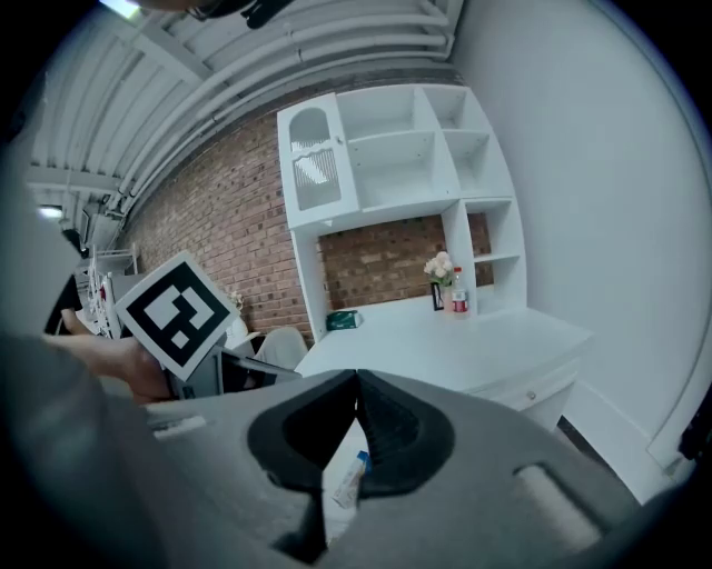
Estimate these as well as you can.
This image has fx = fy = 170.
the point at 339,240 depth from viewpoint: 96.5 cm.
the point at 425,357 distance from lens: 47.2 cm.
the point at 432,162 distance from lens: 67.7 cm.
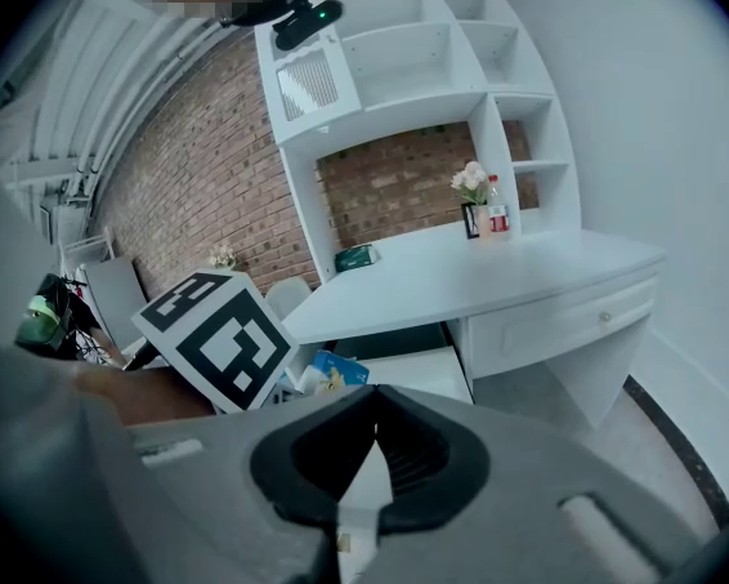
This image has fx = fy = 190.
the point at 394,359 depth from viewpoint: 40.2 cm.
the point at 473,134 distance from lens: 58.2 cm.
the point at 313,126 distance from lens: 49.4 cm.
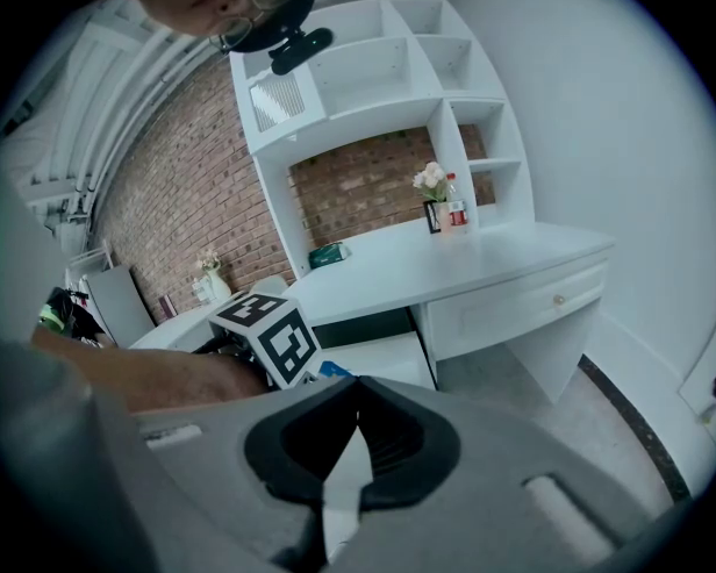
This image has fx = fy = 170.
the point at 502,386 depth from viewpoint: 70.1 cm.
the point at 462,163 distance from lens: 48.6 cm.
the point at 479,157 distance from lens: 68.6 cm.
